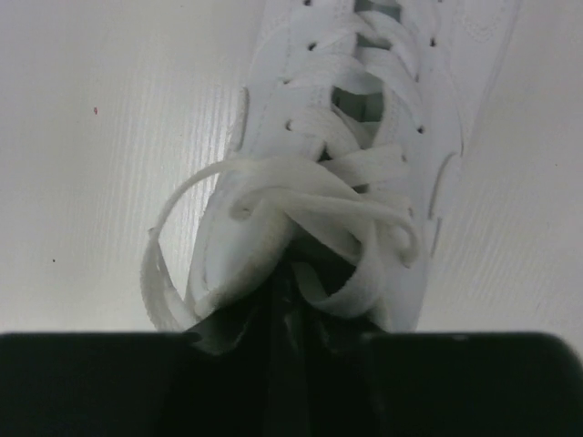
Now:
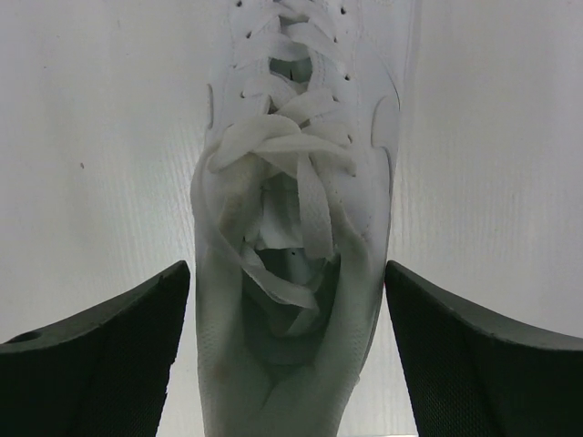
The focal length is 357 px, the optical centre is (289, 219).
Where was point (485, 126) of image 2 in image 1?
[543, 224]
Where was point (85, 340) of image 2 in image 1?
on the gripper
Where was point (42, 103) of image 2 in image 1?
[73, 26]
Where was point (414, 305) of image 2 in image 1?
on the gripper
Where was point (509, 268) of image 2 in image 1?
hidden
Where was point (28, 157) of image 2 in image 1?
[41, 80]
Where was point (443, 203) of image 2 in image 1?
[465, 286]
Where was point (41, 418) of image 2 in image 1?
on the gripper
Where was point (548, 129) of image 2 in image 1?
out of view
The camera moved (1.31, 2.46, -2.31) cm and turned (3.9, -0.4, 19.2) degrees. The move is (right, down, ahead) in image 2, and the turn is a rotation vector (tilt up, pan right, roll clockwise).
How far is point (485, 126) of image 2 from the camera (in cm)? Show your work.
Same point in image 1: (543, 224)
Lens distortion: small
With the camera's turn undone = (543, 224) rotated by (-3.9, 0.4, -19.2) degrees = (537, 164)
Disparity in x = 537 - 485 = 52 px
Pixels from centre = 537 - 289 = 248 px
Depth = (focal length * move right - pixels from centre * move ahead) / disparity = (357 * 1.31 - 248 * (-2.31)) / 52 = (467.67 - (-572.88)) / 52 = 1040.55 / 52 = 20.0 cm
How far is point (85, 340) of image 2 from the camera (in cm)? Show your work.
Same point in image 1: it moves with the camera, so can't triangulate
Estimated depth ~ 7.5 cm
